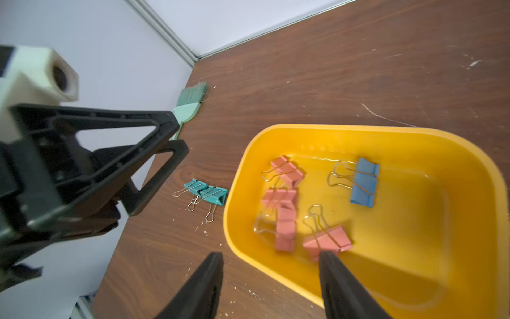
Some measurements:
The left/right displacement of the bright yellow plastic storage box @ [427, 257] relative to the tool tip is 0.164 m to the right.
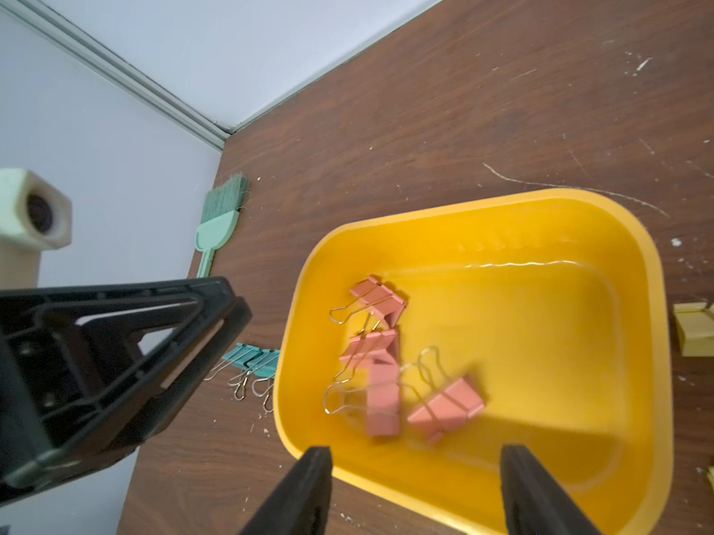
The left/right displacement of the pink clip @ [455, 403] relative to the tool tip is 0.038 m to the right.
